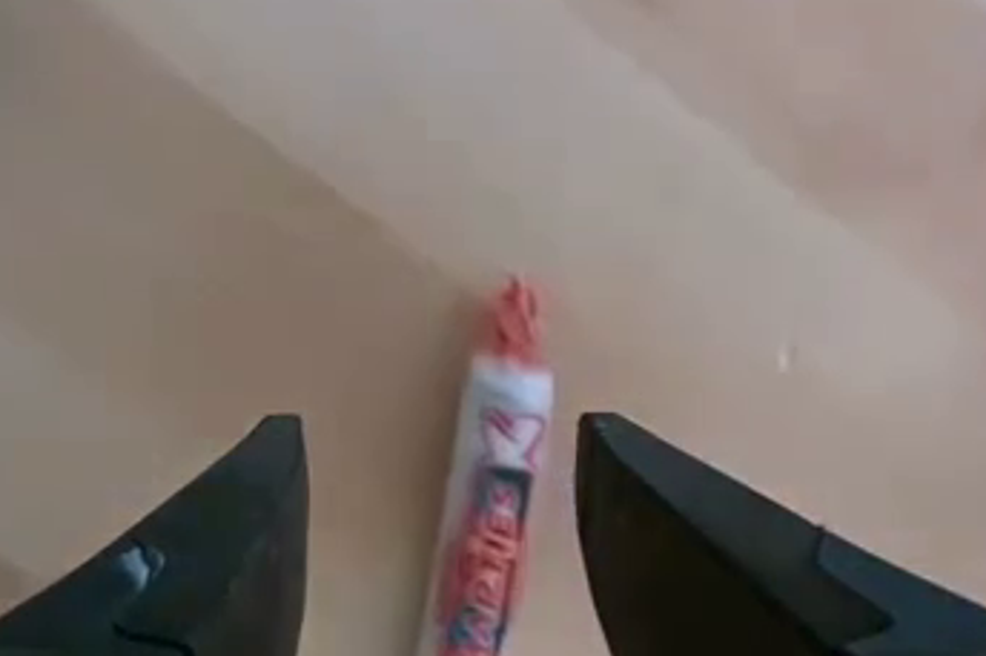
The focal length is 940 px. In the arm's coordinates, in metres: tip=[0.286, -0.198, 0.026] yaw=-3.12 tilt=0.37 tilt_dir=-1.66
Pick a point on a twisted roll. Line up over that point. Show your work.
Twisted roll: pixel (485, 548)
Going straight down, the gripper lands at: (435, 430)
Gap right in the picture ~ 0.007 m
Gap up in the picture ~ -0.016 m
Picture right, in the arm's axes = (cos(yaw), sin(yaw)) = (cos(-3.12), sin(-3.12)) = (-1.000, -0.022)
Picture up, in the arm's axes = (-sin(yaw), cos(yaw)) = (0.022, -1.000)
Move = gap right * picture right + gap up * picture up = 0.007 * (-1.000, -0.022) + (-0.016) * (0.022, -1.000) = (-0.007, 0.016) m
New position = tip + move = (0.286, -0.198) + (-0.007, 0.016) = (0.279, -0.182) m
Length of the move = sqrt((-0.007)**2 + 0.016**2) = 0.017 m
Lined up before moving (within 0.02 m)? 0.017 < 0.02, so yes
